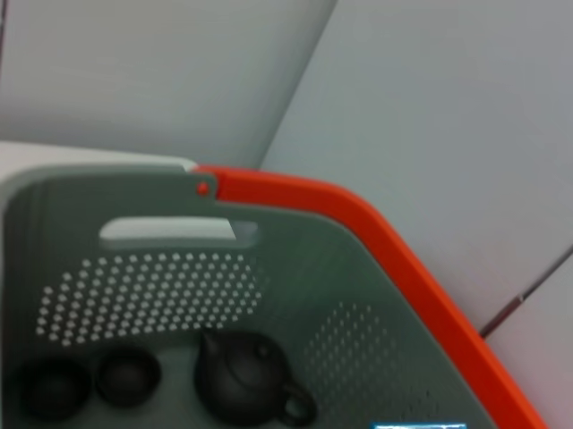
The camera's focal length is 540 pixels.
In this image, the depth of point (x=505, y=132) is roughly 45.5 cm.
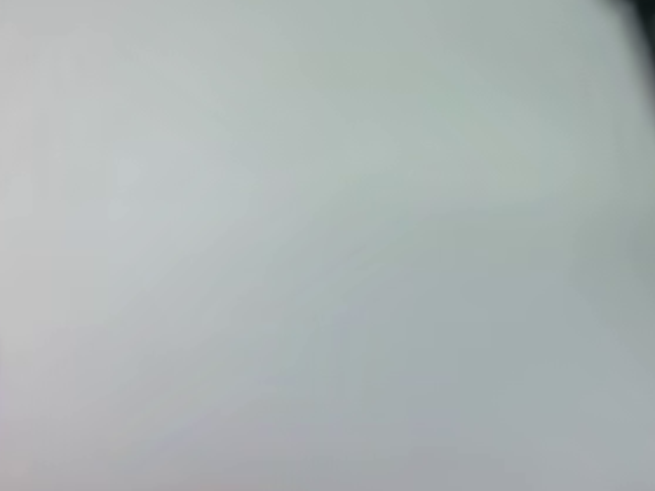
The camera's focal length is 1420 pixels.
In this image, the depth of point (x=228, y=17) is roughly 41.0 cm.
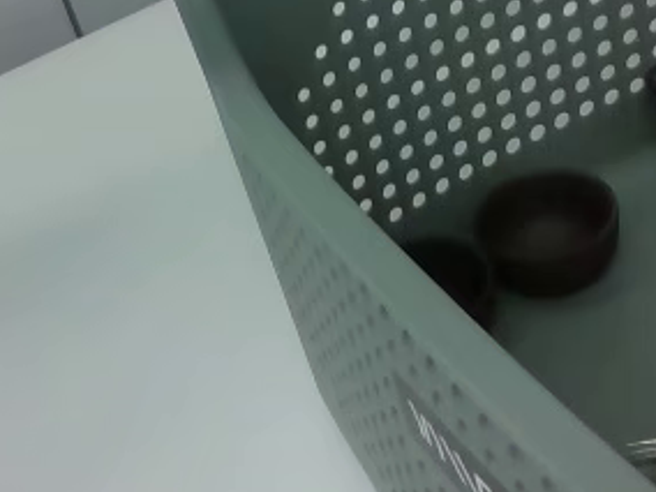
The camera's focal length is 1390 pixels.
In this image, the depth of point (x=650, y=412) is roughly 44.1 cm.
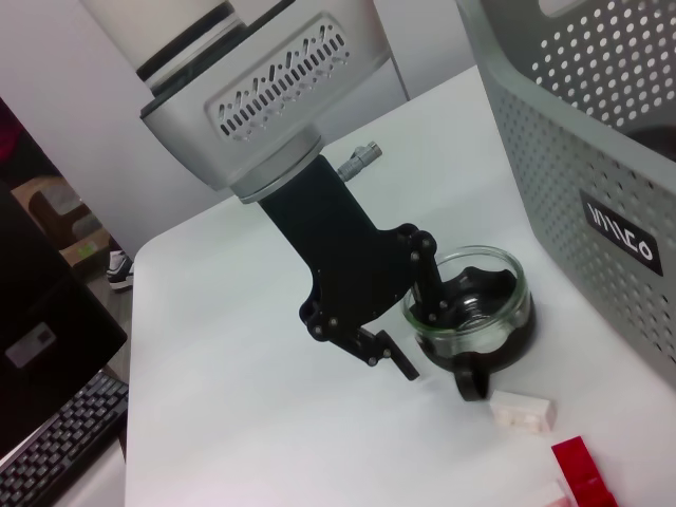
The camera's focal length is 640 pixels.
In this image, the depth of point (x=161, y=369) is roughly 51.9 cm.
